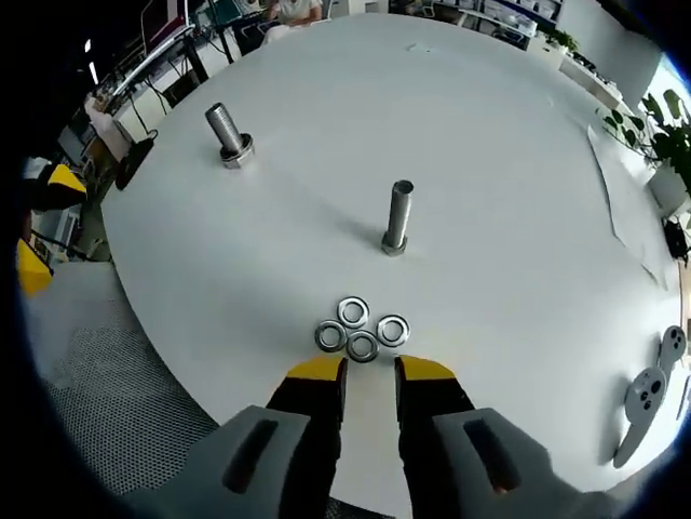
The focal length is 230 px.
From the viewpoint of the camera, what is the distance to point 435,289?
0.14 meters

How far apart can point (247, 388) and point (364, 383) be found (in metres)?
0.08

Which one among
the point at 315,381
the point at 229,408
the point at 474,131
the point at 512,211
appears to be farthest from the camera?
the point at 474,131

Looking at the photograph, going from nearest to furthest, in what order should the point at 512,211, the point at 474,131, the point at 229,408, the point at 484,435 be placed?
1. the point at 484,435
2. the point at 229,408
3. the point at 512,211
4. the point at 474,131

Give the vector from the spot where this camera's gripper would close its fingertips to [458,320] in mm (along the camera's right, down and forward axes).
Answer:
(48, -16, 1)

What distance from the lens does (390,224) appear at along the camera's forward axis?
4.70 inches

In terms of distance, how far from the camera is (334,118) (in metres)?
0.20

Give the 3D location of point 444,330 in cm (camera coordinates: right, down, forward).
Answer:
(5.0, 4.4, 12.7)

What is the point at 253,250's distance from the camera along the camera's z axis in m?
0.15

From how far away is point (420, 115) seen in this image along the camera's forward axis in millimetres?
199

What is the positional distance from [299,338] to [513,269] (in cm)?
15.3

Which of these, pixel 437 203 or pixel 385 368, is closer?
pixel 385 368

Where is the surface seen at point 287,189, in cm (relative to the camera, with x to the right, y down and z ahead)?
(-6.0, -5.4, 17.0)

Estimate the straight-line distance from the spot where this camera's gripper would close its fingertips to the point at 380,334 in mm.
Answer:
10

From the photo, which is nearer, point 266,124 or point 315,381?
point 315,381

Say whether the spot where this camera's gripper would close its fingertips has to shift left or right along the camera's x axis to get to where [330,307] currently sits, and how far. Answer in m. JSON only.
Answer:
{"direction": "left", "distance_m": 0.030}

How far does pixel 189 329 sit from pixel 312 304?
0.350 ft

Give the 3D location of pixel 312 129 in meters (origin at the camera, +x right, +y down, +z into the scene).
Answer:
(-0.049, -0.127, 0.197)

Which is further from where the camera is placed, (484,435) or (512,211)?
(512,211)

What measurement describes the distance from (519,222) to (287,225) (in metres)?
0.18

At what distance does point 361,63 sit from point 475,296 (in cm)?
36.3

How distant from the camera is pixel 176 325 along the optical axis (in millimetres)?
133

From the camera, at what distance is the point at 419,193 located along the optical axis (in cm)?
16.2

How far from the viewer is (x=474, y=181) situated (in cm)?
16.5

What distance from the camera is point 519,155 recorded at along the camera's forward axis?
0.585 ft

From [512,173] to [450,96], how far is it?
5.26 inches

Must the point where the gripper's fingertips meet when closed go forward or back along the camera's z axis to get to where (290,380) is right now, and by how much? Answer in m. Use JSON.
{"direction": "back", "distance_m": 0.051}
